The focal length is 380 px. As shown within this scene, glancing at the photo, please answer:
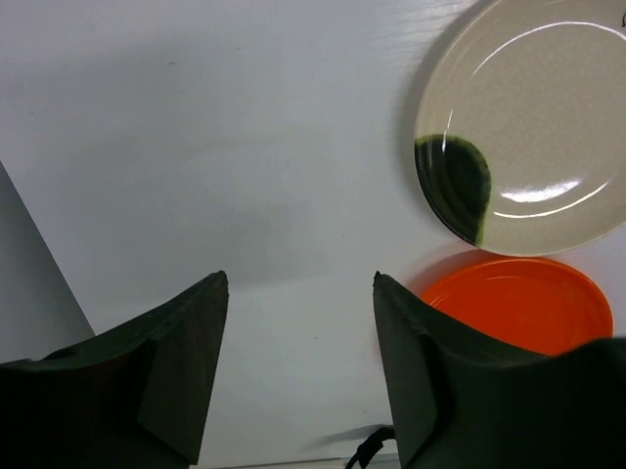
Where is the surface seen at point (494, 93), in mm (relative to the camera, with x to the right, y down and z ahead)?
(98, -78, 210)

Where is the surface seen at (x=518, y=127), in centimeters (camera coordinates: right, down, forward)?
(11.5, -6.1, 21.7)

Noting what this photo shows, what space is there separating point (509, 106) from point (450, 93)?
0.112 feet

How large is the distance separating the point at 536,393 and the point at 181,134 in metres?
0.223

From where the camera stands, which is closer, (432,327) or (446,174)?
(432,327)

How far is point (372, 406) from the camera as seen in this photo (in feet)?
1.039

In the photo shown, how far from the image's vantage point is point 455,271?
10.22 inches

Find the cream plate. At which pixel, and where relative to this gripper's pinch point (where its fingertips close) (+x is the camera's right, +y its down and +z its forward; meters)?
(533, 128), offset (0.130, -0.079, 0.067)

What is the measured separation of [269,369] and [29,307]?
20.3cm

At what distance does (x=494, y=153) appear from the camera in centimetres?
22.4

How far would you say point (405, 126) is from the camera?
0.220 m

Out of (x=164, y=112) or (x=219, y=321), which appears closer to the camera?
(x=219, y=321)

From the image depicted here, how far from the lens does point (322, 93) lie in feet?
0.701

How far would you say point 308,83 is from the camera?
0.694 ft

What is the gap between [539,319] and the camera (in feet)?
0.882

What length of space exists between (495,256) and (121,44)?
25.7 centimetres

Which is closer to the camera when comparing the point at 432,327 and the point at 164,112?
the point at 432,327

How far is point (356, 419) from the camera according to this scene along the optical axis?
1.061ft
